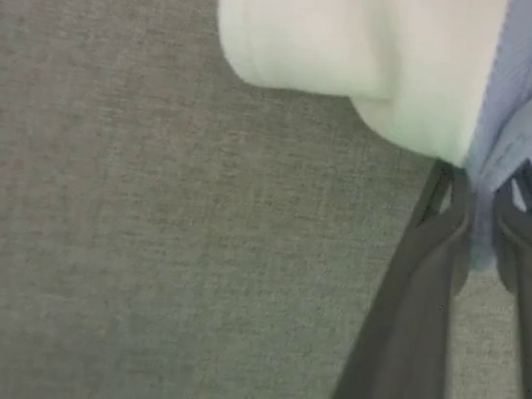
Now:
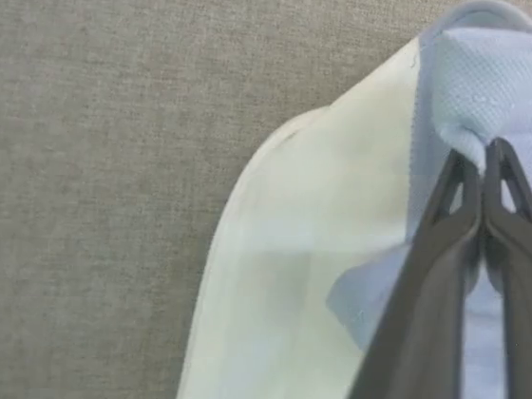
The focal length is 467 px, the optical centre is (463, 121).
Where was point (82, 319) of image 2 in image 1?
[140, 172]
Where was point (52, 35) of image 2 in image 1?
out of view
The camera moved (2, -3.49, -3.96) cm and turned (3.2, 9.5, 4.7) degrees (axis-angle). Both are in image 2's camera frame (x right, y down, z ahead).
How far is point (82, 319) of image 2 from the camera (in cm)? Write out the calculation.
Match in image 1: (140, 172)
Lens distortion: too large to triangulate
Depth ≈ 13.9 cm
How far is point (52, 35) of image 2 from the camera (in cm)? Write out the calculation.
Match in image 1: out of view, so can't triangulate
Depth ≈ 15.0 cm
